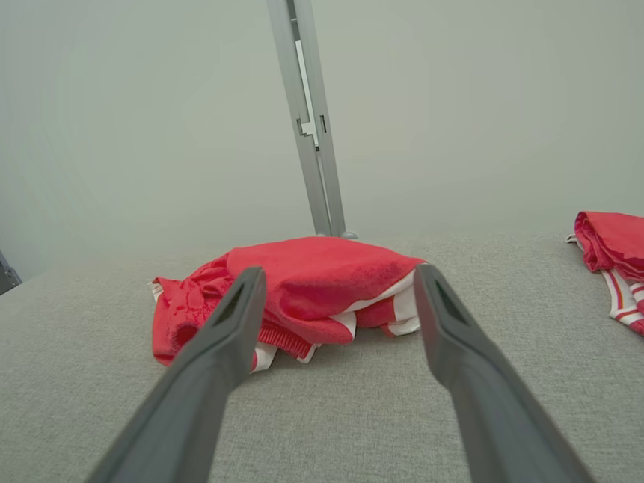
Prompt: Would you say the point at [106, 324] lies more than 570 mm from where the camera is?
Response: nope

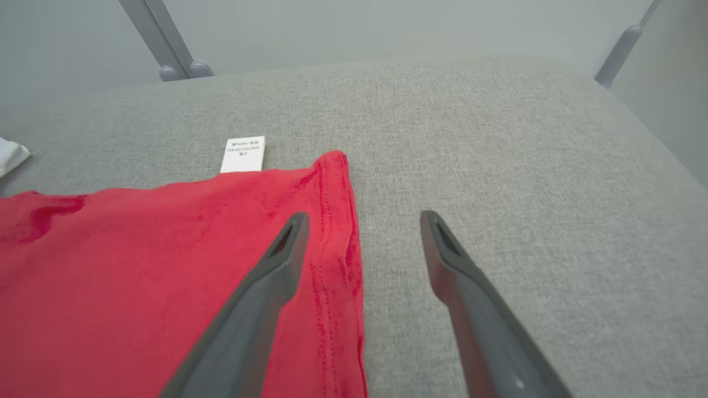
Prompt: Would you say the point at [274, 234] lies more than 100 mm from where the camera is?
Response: yep

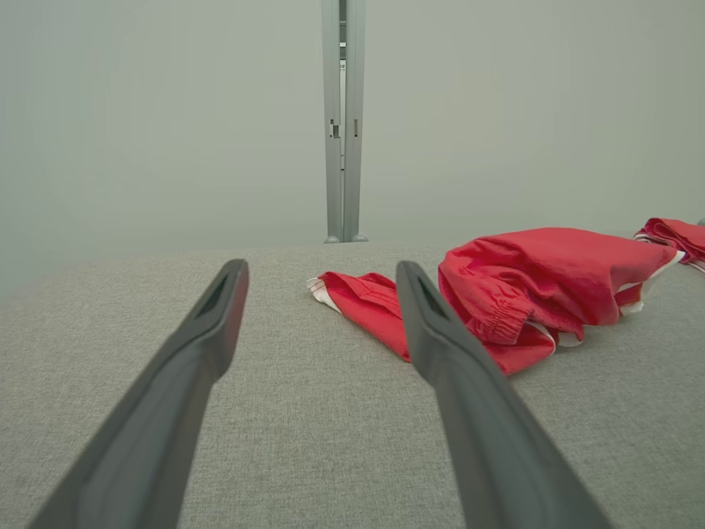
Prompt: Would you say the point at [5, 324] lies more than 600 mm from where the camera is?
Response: nope

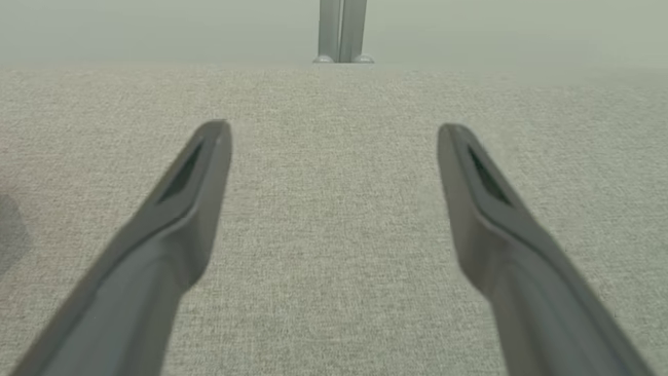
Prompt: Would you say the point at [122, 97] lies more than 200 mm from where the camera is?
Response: yep

